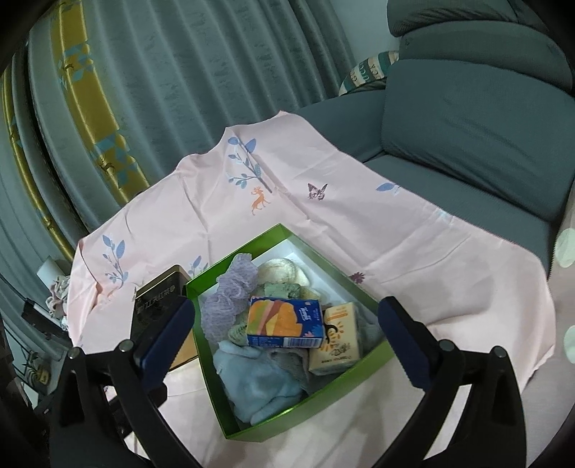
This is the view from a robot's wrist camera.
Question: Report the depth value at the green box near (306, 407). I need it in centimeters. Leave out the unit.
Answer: 15.6

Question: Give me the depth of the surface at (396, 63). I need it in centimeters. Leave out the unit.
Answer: 52.9

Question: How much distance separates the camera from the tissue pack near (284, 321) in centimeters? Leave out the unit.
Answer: 19.8

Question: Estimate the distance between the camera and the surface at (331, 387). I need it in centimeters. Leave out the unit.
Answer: 15.6

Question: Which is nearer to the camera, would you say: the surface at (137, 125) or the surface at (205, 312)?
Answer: surface at (205, 312)

